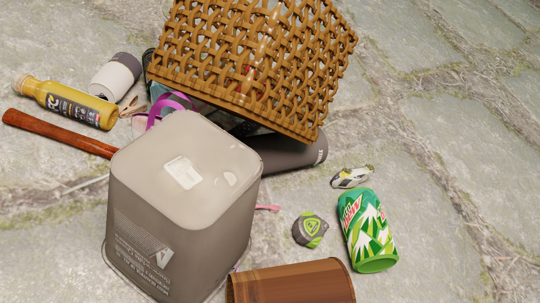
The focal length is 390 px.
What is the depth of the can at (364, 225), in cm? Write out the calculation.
Edges: (352, 188), (377, 272)
Physical size ≈ 16.6 cm
Apparent size = sqrt((377 - 352)^2 + (272 - 188)^2) = 88 px
Distance from the camera = focal length * physical size / apparent size = 390 * 16.6 / 88 = 73.6 cm
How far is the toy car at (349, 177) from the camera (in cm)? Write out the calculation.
Edges: (330, 180), (373, 173)
Physical size ≈ 9.3 cm
Apparent size = sqrt((373 - 330)^2 + (180 - 173)^2) = 44 px
Distance from the camera = focal length * physical size / apparent size = 390 * 9.3 / 44 = 82.4 cm
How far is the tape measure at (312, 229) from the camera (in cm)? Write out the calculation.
Edges: (317, 215), (299, 244)
Physical size ≈ 6.3 cm
Apparent size = sqrt((317 - 299)^2 + (244 - 215)^2) = 34 px
Distance from the camera = focal length * physical size / apparent size = 390 * 6.3 / 34 = 72.3 cm
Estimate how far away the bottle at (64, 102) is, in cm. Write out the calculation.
Edges: (12, 80), (116, 119)
Physical size ≈ 20.9 cm
Apparent size = sqrt((116 - 12)^2 + (119 - 80)^2) = 111 px
Distance from the camera = focal length * physical size / apparent size = 390 * 20.9 / 111 = 73.4 cm
